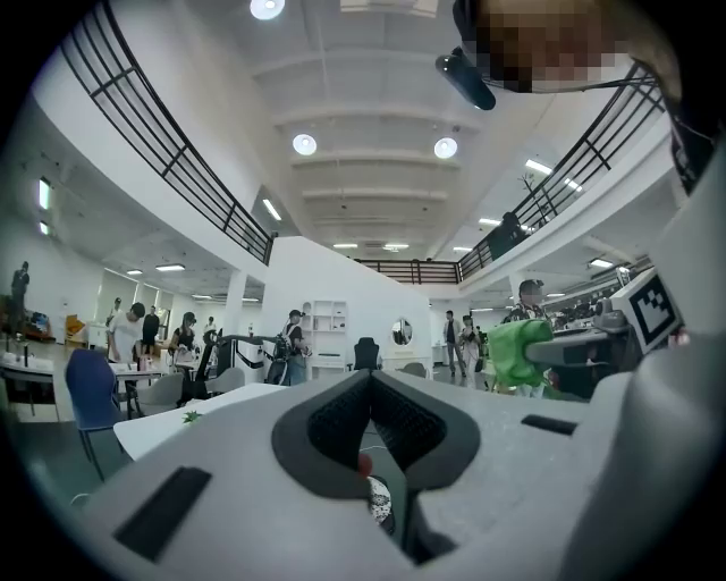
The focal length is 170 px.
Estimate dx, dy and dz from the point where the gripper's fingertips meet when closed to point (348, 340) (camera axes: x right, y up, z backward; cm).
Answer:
(-35.0, -104.3, -332.3)

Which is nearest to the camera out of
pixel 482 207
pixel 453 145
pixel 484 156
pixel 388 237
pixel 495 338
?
pixel 495 338

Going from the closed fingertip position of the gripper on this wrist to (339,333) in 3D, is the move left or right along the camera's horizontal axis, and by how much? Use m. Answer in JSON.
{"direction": "left", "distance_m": 0.540}

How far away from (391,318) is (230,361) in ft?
10.111

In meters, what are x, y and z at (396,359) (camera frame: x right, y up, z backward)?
(0.579, -1.327, -3.023)

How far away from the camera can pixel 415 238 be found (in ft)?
26.389

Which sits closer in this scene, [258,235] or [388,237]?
[258,235]

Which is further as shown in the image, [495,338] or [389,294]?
[389,294]

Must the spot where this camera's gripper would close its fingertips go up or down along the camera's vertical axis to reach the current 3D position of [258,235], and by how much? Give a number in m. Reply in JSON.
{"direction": "up", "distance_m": 1.382}

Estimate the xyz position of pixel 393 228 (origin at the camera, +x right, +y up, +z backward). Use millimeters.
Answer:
(1256, 2701, -7476)

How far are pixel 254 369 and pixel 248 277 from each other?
2.032m

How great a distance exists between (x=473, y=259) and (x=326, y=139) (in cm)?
566.4

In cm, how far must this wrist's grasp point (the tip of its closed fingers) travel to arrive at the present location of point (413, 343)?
371.2

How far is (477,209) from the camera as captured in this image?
5.234 meters

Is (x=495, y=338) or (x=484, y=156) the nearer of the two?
(x=495, y=338)

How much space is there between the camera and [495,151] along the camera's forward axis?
318.1cm

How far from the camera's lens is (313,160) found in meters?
4.422

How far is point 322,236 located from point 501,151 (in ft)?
24.712

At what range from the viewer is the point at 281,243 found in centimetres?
410.1

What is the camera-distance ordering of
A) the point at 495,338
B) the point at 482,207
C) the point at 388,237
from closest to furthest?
1. the point at 495,338
2. the point at 482,207
3. the point at 388,237

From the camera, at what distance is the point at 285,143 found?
3759 mm

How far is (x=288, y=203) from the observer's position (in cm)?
491.9

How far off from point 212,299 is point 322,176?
5943mm

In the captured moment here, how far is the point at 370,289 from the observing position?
149.02 inches

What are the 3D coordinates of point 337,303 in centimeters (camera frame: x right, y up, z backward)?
(-59.5, -33.2, -360.8)

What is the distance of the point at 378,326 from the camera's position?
356.6cm

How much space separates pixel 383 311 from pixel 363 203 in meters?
4.573
